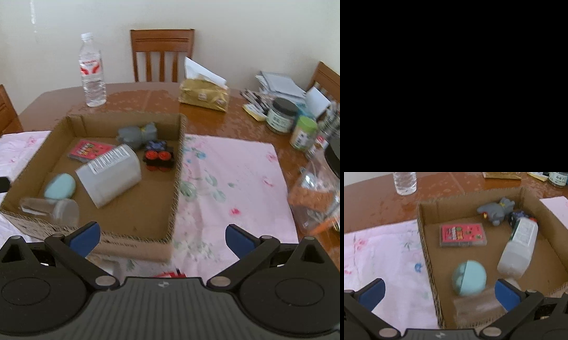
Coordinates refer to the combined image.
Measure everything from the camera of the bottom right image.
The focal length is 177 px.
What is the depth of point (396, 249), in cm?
34.2
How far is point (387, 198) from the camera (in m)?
0.480
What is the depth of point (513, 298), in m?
0.101
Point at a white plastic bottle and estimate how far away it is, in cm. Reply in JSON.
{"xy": [519, 248], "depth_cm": 22.7}
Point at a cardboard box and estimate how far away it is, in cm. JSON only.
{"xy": [563, 231], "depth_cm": 26.4}
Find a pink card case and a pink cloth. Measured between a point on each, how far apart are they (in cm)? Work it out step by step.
Pink card case: at (462, 235), depth: about 32.8 cm
Pink cloth: at (359, 254), depth: about 33.4 cm
Offset across the image: about 21.0 cm
Depth offset = 33.4 - 32.8 = 0.6 cm
Total distance = sqrt(offset across the image^2 + depth offset^2) = sqrt(21.0^2 + 0.6^2) = 21.0 cm
